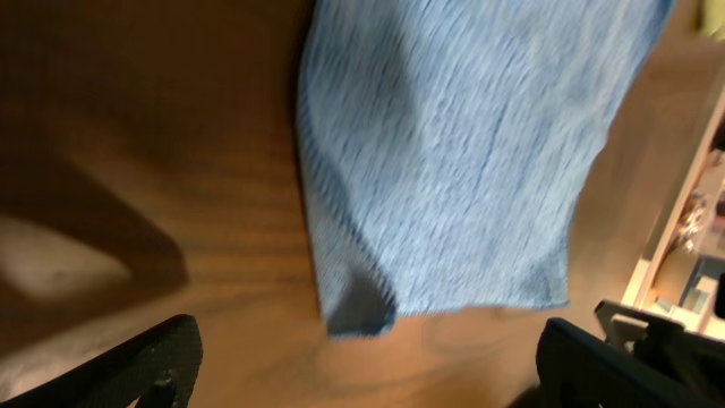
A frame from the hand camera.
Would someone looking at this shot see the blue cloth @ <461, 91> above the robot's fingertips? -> Yes.
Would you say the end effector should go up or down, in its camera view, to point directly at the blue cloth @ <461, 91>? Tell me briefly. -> Nudge it up.
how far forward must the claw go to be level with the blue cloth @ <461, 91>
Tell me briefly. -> It's 10.3 centimetres.
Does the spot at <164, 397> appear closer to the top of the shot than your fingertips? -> No.
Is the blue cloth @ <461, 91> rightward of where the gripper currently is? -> Yes
